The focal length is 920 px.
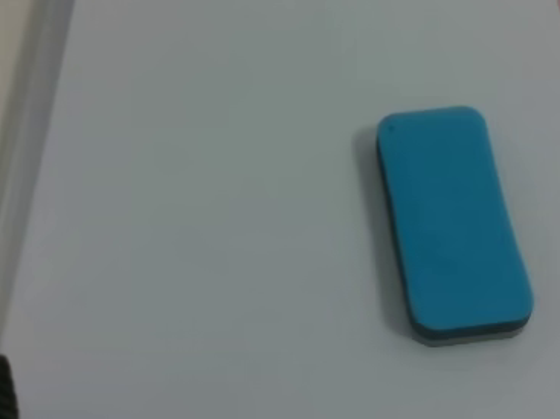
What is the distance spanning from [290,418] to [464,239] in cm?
10.0

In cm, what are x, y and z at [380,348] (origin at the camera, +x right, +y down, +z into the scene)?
(4.1, 5.6, 37.3)

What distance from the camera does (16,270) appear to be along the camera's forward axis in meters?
0.401

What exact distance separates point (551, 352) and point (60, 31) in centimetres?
28.9

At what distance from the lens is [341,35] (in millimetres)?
450

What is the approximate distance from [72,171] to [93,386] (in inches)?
12.74

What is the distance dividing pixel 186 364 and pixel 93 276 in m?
0.059

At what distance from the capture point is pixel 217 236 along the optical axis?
1.329ft

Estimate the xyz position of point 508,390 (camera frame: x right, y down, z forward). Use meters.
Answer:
(0.090, 0.071, 0.360)

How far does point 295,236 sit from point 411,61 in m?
0.107

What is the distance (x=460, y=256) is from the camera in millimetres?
370

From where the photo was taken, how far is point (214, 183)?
42.0cm

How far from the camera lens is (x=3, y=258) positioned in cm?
40.8

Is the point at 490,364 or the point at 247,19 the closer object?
the point at 490,364

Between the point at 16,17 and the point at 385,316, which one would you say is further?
the point at 16,17

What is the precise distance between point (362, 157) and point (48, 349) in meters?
0.158

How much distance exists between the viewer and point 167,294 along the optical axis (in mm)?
390

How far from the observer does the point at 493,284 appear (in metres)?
0.365

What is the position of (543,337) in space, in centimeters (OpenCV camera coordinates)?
(10.7, 5.2, 37.2)

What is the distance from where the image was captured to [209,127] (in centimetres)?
43.4
